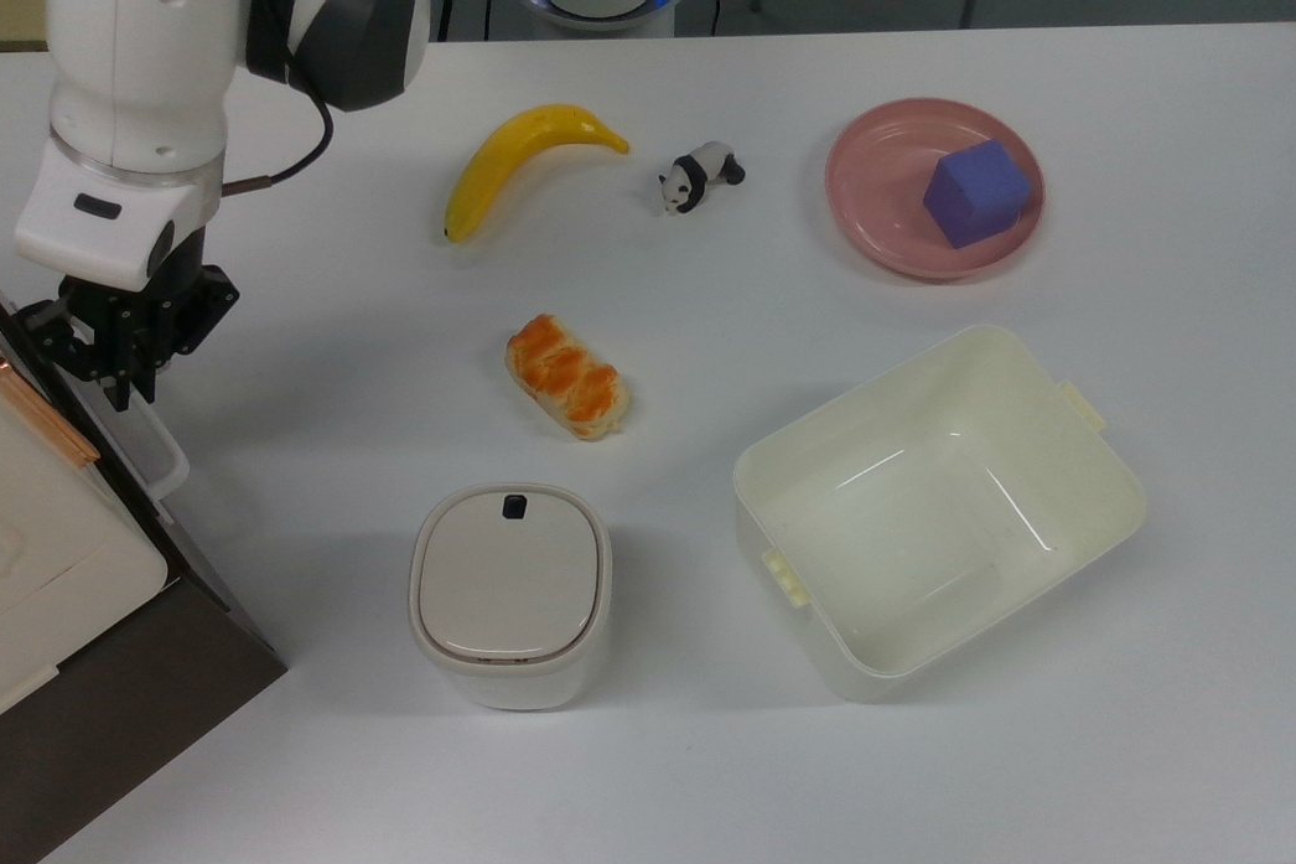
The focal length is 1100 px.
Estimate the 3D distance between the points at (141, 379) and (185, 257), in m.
0.148
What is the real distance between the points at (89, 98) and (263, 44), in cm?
10.0
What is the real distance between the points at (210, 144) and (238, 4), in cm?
7.8
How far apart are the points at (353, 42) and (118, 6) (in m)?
0.128
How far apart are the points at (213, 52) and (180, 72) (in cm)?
1.9
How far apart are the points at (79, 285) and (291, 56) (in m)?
0.184
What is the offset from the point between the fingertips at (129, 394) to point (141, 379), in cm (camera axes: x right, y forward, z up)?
1.2, -0.8, 1.0
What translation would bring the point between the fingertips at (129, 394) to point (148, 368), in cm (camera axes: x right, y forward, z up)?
2.4, -2.2, 1.6
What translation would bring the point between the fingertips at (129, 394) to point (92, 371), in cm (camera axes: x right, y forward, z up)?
0.7, -6.0, 1.2
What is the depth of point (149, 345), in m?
0.718
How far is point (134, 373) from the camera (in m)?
0.754
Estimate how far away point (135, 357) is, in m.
0.741
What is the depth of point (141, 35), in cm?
51.2
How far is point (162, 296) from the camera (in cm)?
64.9
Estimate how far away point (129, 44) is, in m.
0.513
